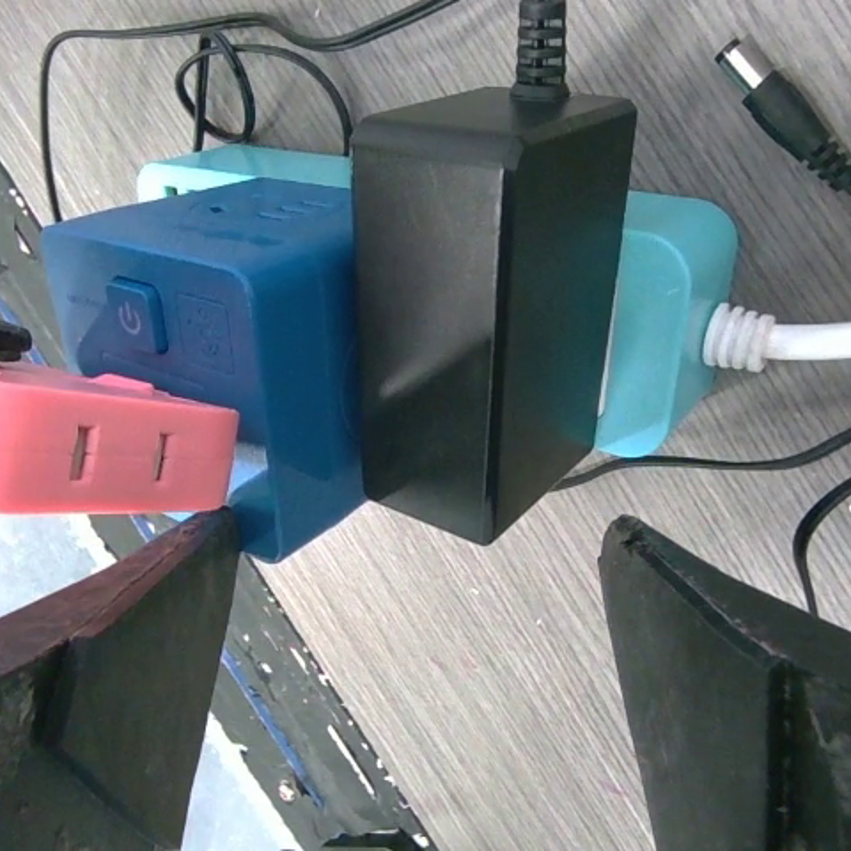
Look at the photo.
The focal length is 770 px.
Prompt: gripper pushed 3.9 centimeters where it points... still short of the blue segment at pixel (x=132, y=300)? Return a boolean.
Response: false

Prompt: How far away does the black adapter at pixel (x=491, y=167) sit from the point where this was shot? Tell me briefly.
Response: 10.4 centimeters.

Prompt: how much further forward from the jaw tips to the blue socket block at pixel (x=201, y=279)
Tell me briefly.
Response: About 1.5 centimeters.

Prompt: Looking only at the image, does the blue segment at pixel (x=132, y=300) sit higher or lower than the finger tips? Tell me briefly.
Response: The blue segment at pixel (x=132, y=300) is higher in the image.

